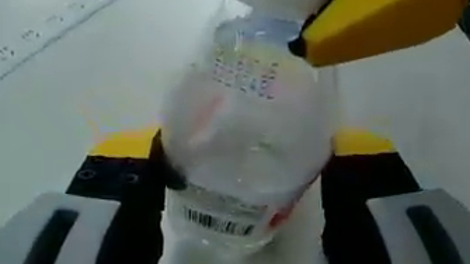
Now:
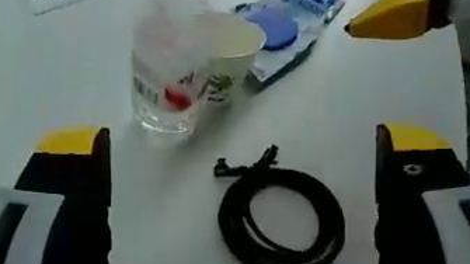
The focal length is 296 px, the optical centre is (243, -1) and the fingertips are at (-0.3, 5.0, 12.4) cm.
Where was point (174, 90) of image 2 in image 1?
[281, 209]
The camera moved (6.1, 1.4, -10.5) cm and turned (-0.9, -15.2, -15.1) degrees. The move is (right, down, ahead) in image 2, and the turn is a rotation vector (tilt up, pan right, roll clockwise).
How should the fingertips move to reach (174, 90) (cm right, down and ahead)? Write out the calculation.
Match in image 1: (281, 209)
Lens distortion: too large to triangulate
Estimated depth ≈ 18.6 cm
Right of the camera ≈ -4.6 cm
Down from the camera ≈ 6.0 cm
Offset = (right, down, depth) - fingertips = (-4.6, 6.0, 18.6) - (-0.3, 5.0, 12.4) = (-4.3, 1.0, 6.2) cm
Between the fingers? no
